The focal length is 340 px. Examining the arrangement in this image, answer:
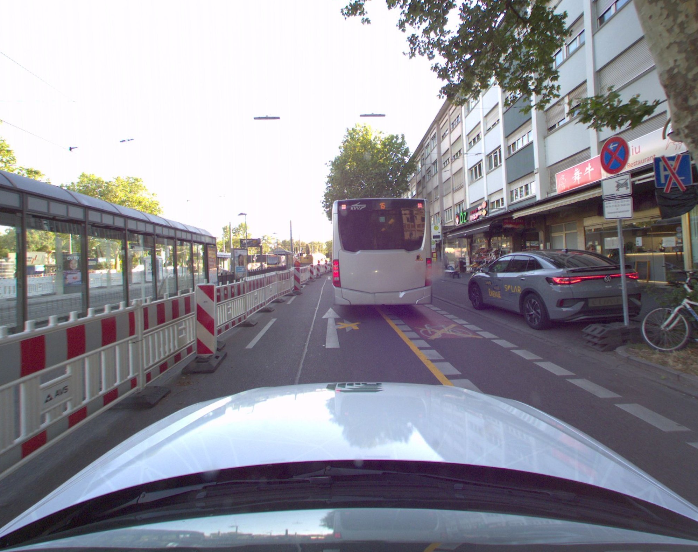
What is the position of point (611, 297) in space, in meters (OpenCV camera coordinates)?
(4.77, 0.37, 6.19)

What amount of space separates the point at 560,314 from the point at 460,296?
6185mm

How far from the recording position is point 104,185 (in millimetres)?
57743

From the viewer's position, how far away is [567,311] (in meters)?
6.27

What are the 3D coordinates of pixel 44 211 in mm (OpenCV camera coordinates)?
(-5115, -1072, 5651)

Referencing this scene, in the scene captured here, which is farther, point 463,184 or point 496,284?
point 463,184

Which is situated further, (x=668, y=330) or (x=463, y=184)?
(x=463, y=184)

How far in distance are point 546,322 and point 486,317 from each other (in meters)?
1.93

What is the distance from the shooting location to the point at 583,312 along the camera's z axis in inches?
242

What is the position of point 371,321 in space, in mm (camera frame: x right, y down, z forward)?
(538, 1076, 8264)

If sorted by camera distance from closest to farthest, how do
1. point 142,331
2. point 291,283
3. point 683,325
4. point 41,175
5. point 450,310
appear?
point 142,331, point 683,325, point 450,310, point 291,283, point 41,175

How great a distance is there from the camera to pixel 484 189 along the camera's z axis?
2431 centimetres

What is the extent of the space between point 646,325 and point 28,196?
968 centimetres

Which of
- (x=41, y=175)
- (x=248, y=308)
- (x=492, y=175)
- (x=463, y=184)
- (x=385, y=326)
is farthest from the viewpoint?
(x=41, y=175)

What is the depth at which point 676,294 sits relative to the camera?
469cm

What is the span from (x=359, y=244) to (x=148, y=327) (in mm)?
5146

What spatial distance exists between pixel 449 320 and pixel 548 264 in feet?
8.26

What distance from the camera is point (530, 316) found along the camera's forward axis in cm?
712

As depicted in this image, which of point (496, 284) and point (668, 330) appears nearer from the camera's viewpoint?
point (668, 330)

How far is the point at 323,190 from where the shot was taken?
4505 cm

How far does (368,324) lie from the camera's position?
26.5ft

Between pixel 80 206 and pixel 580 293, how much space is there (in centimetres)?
952

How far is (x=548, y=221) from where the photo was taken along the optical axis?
666 inches
